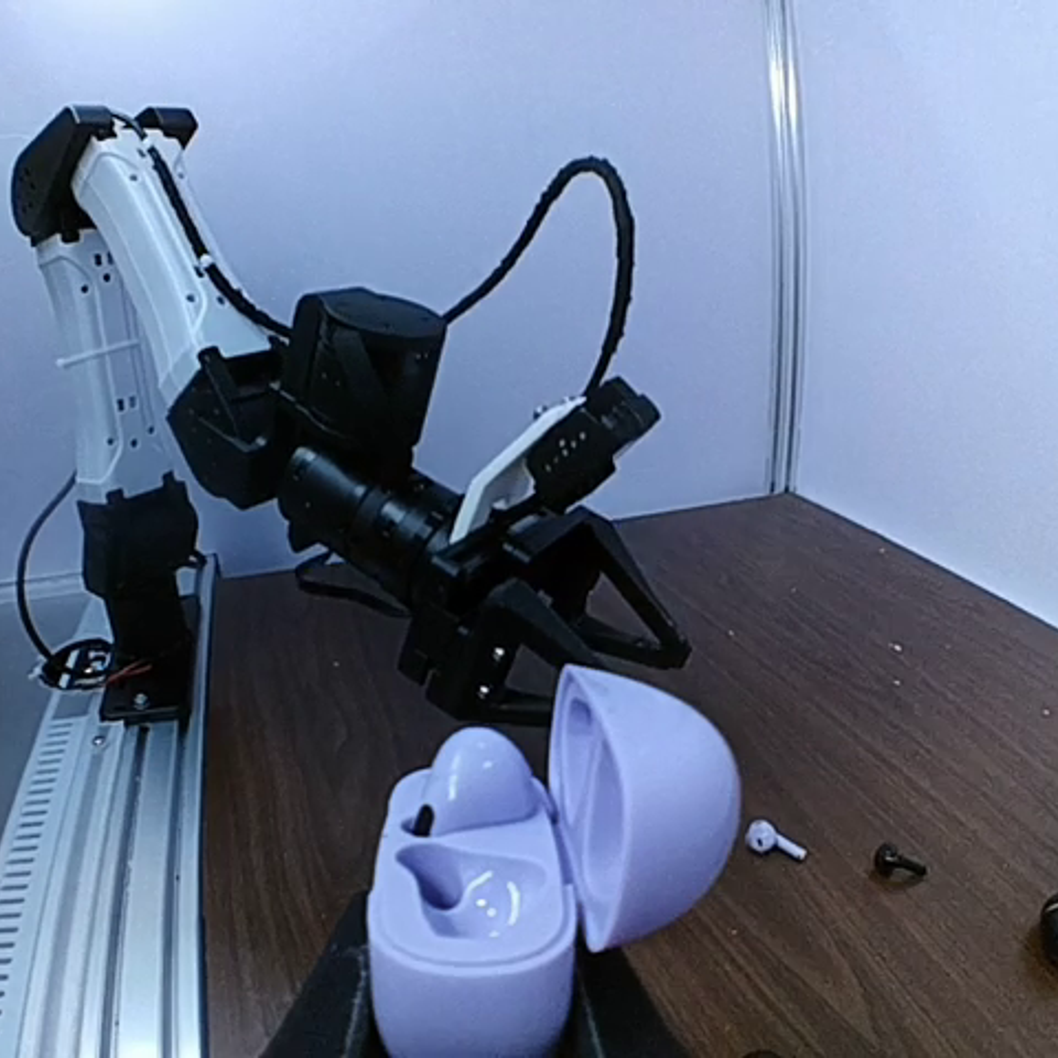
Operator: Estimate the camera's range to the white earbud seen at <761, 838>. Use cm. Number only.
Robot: 35.2
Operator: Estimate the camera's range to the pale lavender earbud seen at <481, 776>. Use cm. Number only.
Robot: 8.5
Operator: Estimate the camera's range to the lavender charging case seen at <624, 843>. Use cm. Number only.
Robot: 6.4
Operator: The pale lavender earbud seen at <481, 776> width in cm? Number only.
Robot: 1.2
